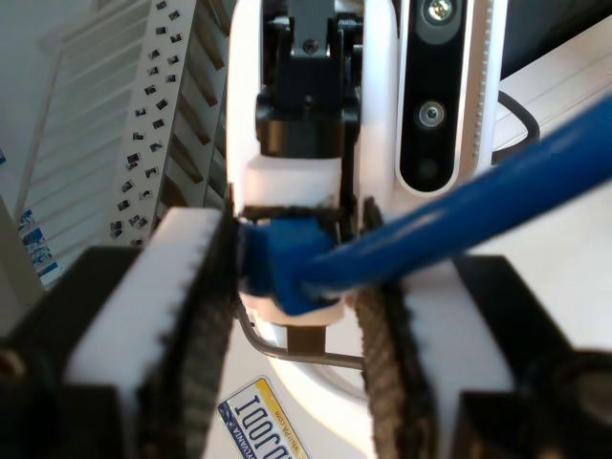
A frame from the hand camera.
depth of the surface at 64,86
Measure in metres. Roughly is fine. Approx. 3.4 meters
Of the two, the surface at 73,144 and the surface at 539,235, which one is farther back? The surface at 73,144
Which of the two, the surface at 95,136 or the surface at 593,218, is further from the camera? The surface at 95,136
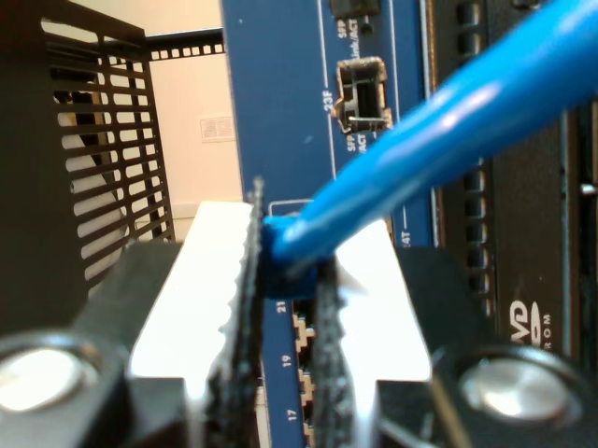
Of the two, the surface at 529,299 and the surface at 386,328, which one is farther back? The surface at 529,299
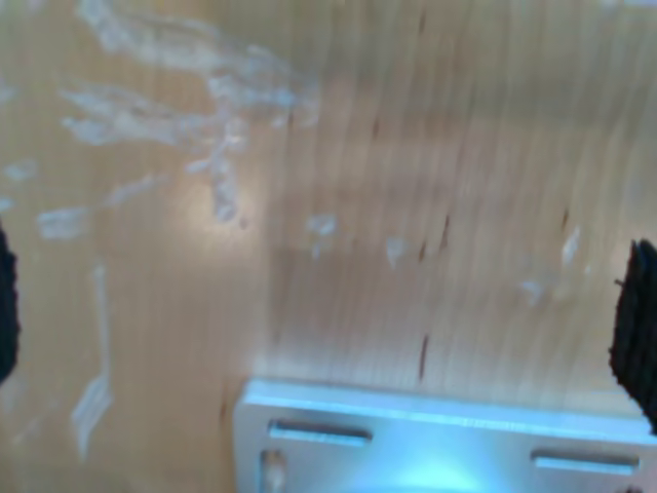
Of the two, the surface at 65,423 and the surface at 366,183, which one is farther back? The surface at 65,423
